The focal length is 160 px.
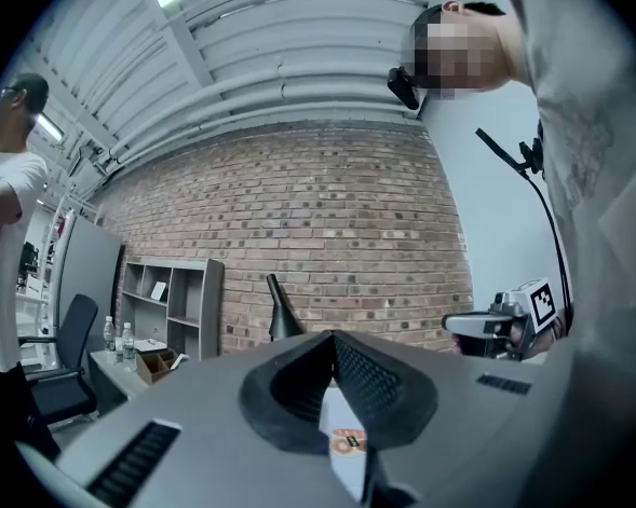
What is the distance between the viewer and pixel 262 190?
0.940m

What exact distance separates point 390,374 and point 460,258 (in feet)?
3.344

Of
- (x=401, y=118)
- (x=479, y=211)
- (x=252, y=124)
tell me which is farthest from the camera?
(x=252, y=124)

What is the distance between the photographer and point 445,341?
62.8 centimetres

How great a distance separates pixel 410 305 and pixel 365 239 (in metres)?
0.396

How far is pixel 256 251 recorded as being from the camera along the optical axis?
32.96 inches

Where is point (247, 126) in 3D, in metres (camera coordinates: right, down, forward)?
(-0.643, -1.124, 1.174)

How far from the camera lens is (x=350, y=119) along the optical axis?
1.076m

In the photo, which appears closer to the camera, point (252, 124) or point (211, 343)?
point (211, 343)

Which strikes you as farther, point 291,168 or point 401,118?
point 401,118

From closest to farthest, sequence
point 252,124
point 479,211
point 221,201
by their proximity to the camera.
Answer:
point 479,211
point 221,201
point 252,124

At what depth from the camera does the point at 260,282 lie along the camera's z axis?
0.793 metres

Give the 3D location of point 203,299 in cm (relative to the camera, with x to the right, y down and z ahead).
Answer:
(-53.9, 21.4, 67.9)

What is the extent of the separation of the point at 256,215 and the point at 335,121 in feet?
3.232

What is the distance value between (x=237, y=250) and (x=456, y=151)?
148.1cm

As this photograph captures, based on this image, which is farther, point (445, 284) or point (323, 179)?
point (323, 179)

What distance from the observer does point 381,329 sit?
68.3 centimetres

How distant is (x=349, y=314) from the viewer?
0.716 meters

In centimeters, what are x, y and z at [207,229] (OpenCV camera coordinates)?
(-68.3, -14.9, 91.1)

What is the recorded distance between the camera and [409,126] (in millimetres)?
1015

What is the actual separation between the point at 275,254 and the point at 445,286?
2.940 ft

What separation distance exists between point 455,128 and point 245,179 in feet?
4.725

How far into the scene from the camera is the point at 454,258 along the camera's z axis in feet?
2.386
